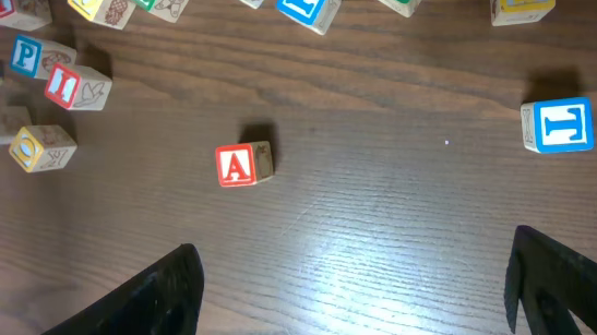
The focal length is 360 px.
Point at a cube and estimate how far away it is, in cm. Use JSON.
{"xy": [557, 120], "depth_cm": 20.1}
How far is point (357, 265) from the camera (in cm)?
26.5
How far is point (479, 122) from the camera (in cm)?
24.0
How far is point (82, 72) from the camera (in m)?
0.291
